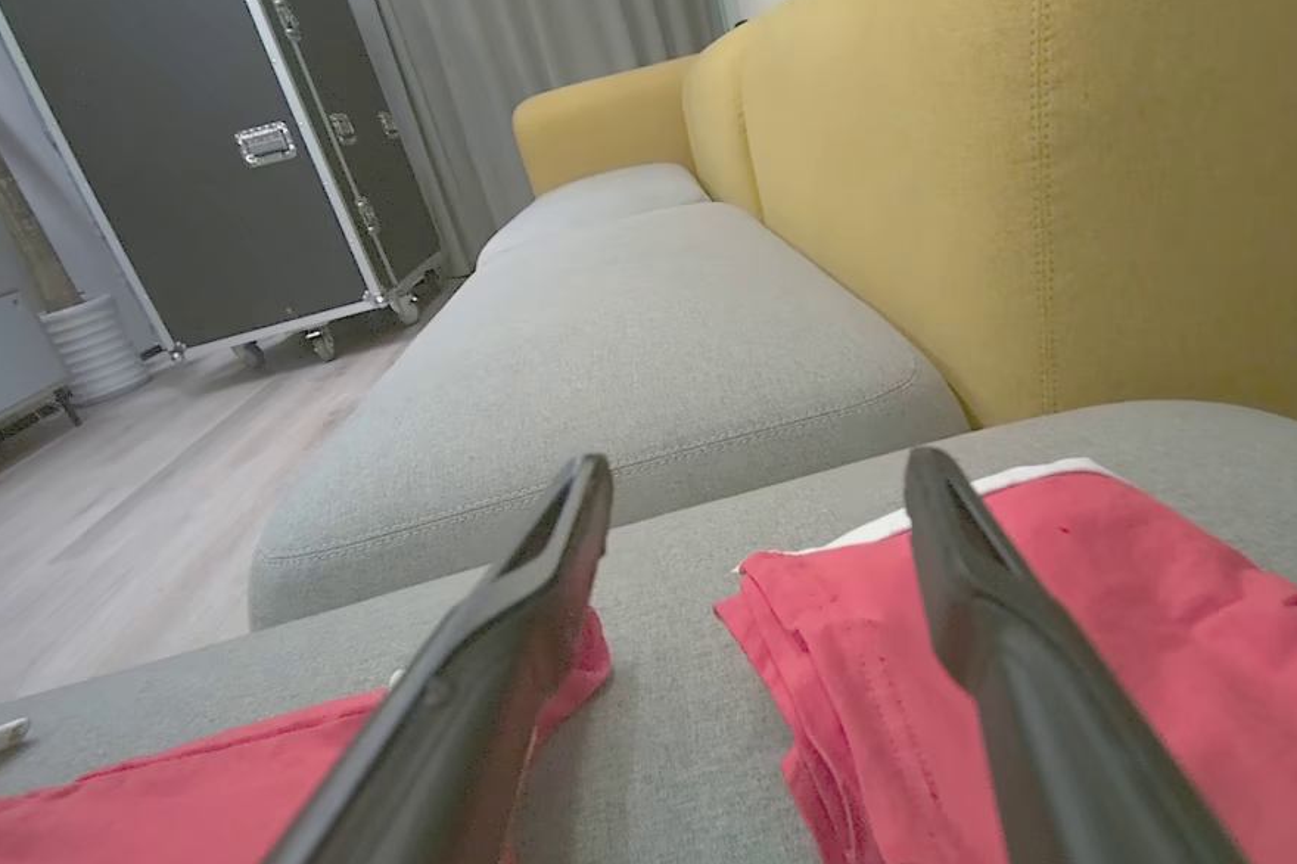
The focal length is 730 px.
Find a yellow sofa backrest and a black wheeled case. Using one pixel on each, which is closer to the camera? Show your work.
Yellow sofa backrest: pixel (1057, 123), depth ≈ 42.9 cm
Black wheeled case: pixel (202, 123), depth ≈ 207.6 cm
Comparison: 42.9 < 207.6
Answer: yellow sofa backrest
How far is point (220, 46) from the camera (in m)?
2.013
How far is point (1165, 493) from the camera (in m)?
0.299
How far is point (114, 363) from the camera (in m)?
2.613
